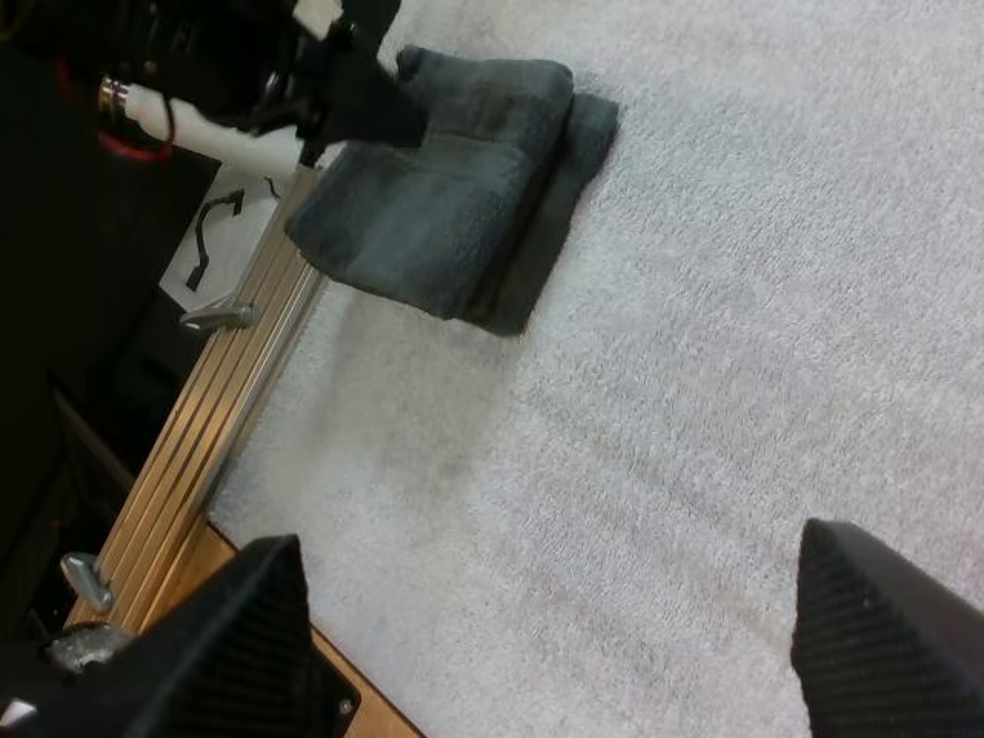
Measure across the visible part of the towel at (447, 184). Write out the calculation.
Real size ≈ 15.5 cm
Endpoints: (394, 298), (507, 60)
Apparent size = √((507 − 394)² + (298 − 60)²) = 263 px
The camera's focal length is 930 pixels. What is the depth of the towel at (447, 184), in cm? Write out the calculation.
Depth = focal length × real size ÷ apparent size = 930 × 15.5 ÷ 263 = 54.8 cm
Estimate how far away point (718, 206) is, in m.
0.498
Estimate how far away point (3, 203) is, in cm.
126.8
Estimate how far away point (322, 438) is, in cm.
62.5
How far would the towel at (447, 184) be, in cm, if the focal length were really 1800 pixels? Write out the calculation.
Depth = focal length × real size ÷ apparent size = 1800 × 15.5 ÷ 263 = 106.1 cm
